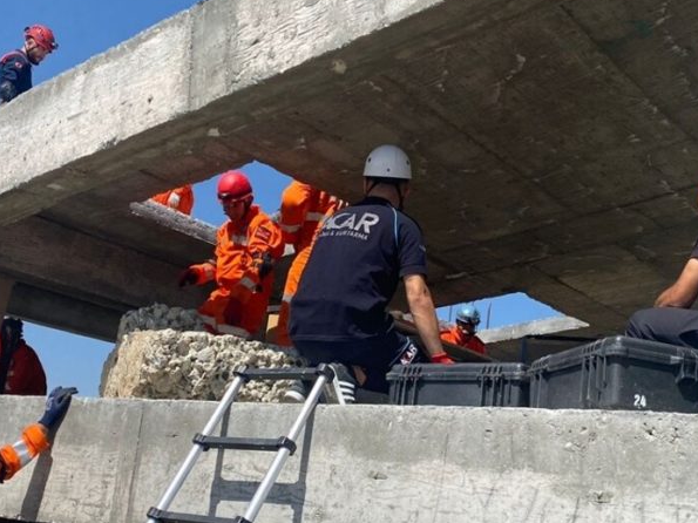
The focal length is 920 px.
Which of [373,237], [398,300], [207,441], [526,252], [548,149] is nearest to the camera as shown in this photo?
[207,441]

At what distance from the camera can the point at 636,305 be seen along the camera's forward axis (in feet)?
26.0

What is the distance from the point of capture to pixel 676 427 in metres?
2.61

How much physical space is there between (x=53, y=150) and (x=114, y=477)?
7.19 feet

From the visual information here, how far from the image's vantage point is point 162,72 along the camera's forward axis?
5.01 m

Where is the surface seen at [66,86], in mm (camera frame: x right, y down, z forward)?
(-1675, -1038, 5621)

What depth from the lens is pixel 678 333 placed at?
126 inches

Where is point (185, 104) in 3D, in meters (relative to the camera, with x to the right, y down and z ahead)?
(-0.83, -0.80, 4.79)

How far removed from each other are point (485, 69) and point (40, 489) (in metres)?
3.03

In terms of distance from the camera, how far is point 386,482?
126 inches

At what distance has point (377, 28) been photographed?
13.2ft

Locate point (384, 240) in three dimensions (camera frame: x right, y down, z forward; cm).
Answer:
(16, -9, 422)

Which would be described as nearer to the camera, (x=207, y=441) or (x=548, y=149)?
(x=207, y=441)

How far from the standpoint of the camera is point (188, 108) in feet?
15.7

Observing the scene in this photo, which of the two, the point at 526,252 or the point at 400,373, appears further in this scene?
the point at 526,252

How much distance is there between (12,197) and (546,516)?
4221 millimetres

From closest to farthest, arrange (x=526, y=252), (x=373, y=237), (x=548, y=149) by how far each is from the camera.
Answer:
(x=373, y=237) < (x=548, y=149) < (x=526, y=252)

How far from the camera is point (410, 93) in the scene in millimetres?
4797

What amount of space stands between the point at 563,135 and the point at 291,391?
7.36 ft

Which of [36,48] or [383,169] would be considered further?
[36,48]

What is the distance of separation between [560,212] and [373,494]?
11.3ft

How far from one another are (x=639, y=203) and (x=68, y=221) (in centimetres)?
406

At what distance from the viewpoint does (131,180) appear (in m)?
5.81
